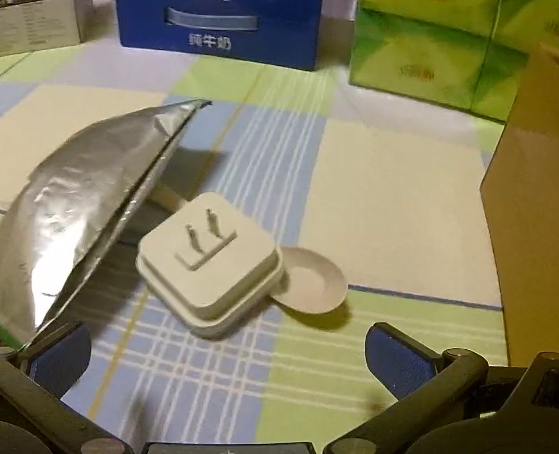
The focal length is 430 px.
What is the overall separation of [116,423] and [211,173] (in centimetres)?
18.0

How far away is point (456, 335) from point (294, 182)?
0.485ft

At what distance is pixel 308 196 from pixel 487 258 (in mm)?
130

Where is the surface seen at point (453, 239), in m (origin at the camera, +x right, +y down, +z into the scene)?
(0.118, 0.009, 0.273)

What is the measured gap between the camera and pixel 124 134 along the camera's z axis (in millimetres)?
234

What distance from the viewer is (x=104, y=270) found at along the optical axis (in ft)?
0.753

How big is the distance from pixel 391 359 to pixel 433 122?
0.309 m

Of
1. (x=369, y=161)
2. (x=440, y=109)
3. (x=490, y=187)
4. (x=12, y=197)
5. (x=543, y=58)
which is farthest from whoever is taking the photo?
(x=440, y=109)

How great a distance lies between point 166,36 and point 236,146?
0.642ft

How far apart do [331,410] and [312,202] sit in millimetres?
140

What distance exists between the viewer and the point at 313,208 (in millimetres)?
280

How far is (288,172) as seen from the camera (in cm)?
30.3

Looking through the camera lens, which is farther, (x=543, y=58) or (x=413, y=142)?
(x=413, y=142)

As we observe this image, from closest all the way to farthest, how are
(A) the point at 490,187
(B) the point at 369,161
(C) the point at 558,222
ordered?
(C) the point at 558,222 → (A) the point at 490,187 → (B) the point at 369,161

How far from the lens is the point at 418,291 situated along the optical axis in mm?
241

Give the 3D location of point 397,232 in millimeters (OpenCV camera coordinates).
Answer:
(77, 3, 272)

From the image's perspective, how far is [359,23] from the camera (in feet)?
1.188

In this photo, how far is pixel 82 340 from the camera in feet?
0.370

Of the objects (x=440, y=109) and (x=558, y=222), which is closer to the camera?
(x=558, y=222)

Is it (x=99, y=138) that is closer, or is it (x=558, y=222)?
(x=558, y=222)

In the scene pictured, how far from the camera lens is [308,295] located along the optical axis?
22.6 cm

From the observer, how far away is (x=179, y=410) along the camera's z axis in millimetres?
179

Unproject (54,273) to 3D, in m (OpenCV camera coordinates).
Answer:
(-0.103, 0.022, 0.178)
